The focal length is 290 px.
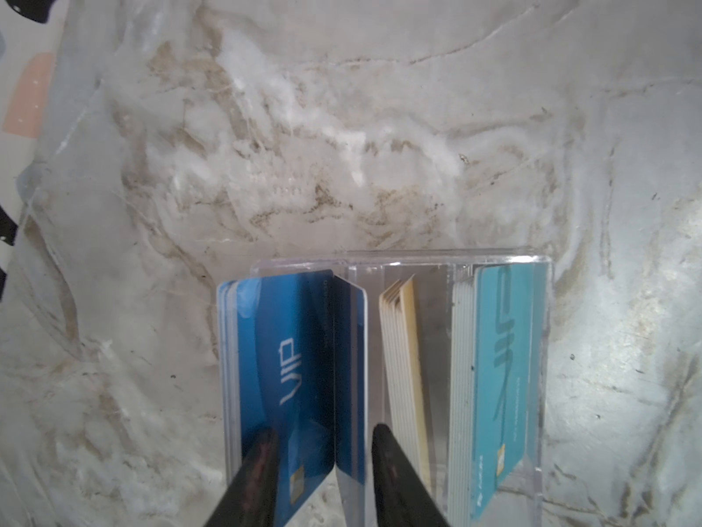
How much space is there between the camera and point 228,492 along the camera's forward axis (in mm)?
64

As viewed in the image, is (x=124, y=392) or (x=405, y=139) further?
(x=124, y=392)

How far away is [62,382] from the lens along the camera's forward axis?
0.183 metres

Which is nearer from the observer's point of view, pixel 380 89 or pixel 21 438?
pixel 380 89

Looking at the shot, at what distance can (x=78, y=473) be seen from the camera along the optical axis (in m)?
0.185

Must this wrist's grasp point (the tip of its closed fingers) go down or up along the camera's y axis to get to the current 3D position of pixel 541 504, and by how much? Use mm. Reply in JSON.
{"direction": "down", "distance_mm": 58}

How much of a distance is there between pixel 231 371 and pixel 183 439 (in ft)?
0.456

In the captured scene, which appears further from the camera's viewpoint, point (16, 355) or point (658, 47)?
point (16, 355)

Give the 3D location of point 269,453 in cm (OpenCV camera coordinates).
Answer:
(-2.3, 4.9, 7.8)

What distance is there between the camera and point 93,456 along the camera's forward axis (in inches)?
7.21

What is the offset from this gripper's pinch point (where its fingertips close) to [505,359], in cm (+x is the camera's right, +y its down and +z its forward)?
(6.8, -2.0, 2.7)

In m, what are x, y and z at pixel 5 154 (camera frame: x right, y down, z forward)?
(-0.235, -0.070, 0.184)

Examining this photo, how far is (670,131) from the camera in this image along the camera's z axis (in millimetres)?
141

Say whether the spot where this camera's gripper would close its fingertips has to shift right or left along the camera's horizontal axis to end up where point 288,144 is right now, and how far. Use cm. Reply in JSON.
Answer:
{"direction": "left", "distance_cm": 2.5}

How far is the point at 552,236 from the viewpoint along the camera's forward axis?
0.485ft

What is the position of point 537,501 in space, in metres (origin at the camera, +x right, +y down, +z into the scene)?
(0.093, 0.112, 0.153)

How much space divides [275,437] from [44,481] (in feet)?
0.808

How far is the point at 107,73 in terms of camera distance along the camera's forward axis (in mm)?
169

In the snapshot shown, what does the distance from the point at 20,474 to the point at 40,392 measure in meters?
0.067

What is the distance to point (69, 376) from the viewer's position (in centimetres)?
18.2

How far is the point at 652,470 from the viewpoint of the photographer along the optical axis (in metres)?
0.148

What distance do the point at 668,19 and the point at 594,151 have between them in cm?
5.3

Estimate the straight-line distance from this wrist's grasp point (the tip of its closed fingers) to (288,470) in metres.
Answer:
0.015

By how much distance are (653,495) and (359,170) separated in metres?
0.201

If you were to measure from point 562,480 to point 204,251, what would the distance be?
0.218 metres
